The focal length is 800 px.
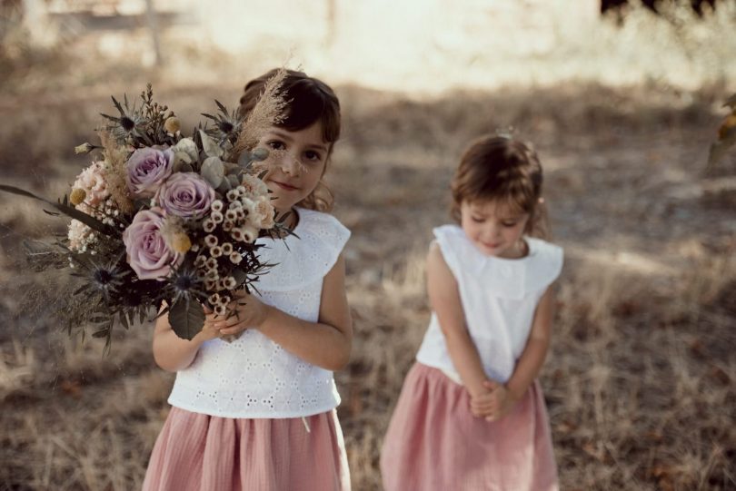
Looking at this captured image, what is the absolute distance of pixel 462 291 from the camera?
2.69 m

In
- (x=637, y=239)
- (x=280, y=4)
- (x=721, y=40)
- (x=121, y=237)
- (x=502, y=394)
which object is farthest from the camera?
(x=280, y=4)

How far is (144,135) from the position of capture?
5.64 feet

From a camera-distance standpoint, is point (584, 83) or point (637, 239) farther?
point (584, 83)

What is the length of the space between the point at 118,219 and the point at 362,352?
2752mm

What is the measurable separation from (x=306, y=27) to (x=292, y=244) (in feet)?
34.1

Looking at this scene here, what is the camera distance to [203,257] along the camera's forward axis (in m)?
1.58

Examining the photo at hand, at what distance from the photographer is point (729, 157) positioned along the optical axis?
293 inches

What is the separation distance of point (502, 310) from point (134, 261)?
57.9 inches

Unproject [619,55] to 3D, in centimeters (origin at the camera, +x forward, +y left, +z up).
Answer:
(1021, -319, 241)

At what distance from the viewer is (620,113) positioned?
29.0 feet

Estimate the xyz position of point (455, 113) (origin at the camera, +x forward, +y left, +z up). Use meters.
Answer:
(8.58, -0.93, 1.40)

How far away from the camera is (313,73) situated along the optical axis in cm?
980

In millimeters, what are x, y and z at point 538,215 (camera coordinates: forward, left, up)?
(2887, -611, 108)

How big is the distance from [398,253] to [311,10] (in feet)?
24.3

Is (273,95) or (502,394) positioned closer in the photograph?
(273,95)

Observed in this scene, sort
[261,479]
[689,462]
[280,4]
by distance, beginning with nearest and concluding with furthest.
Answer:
1. [261,479]
2. [689,462]
3. [280,4]

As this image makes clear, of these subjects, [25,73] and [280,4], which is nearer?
[25,73]

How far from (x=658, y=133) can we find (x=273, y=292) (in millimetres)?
7306

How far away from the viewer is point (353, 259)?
5.53 m

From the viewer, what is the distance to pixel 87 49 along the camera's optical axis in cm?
1129

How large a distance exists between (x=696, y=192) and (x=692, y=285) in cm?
224

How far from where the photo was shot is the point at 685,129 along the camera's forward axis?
28.0 ft
